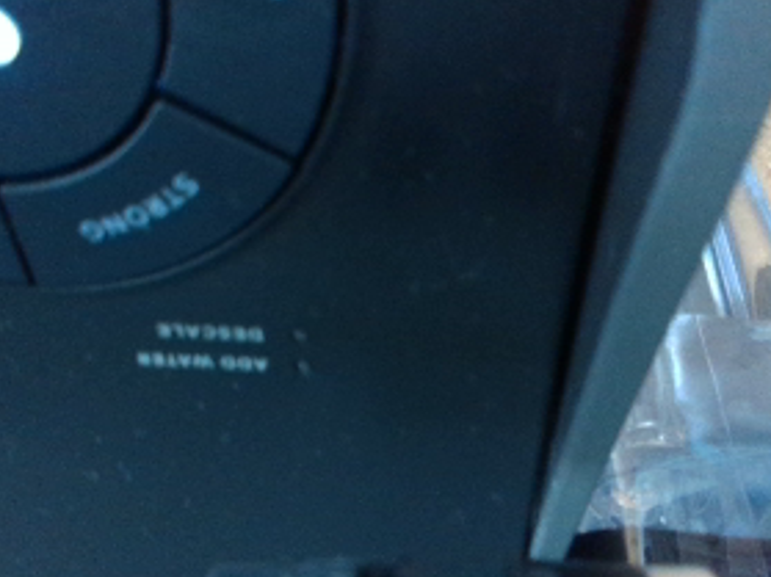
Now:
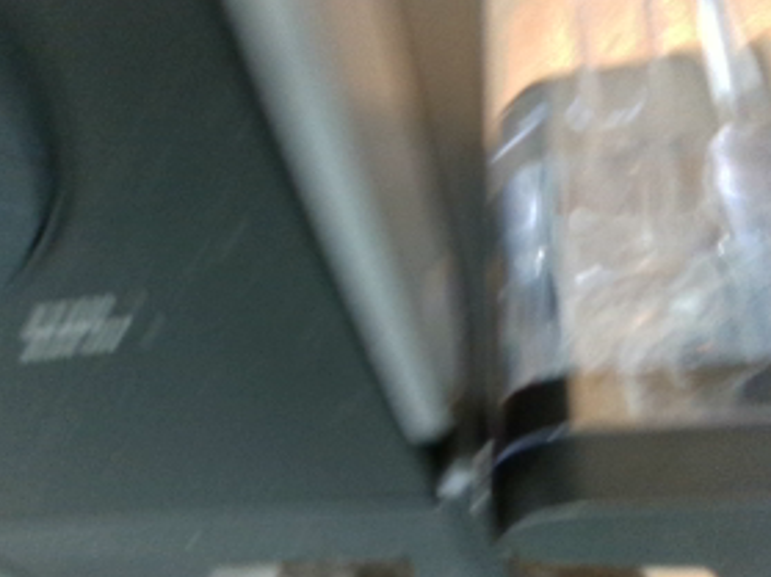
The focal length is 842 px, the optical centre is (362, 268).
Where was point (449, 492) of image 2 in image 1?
out of view
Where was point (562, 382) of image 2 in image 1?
[620, 542]
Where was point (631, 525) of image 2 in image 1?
out of view
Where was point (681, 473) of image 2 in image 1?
out of view
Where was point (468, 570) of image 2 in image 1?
out of view
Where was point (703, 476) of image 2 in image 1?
out of view
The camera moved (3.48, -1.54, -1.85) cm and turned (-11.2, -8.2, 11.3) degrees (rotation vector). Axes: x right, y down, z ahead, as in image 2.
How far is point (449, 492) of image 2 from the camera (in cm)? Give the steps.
In image 1: out of view, so can't triangulate
Depth ~ 15.2 cm
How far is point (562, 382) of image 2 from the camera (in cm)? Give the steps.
In image 1: (620, 542)
Lens distortion: small
Corrected for the turn = (620, 542) rotated by (11.2, 8.2, -11.3) degrees = (780, 312)
Parallax in x = 780 - 562 = 218 px
Pixels from centre = 780 - 362 = 418 px
Depth = (focal length * move right - pixels from centre * move ahead) / parallax = (842 * 3.48 - 418 * (-1.85)) / 218 = (2930.16 - (-773.3)) / 218 = 3703.46 / 218 = 17.0 cm
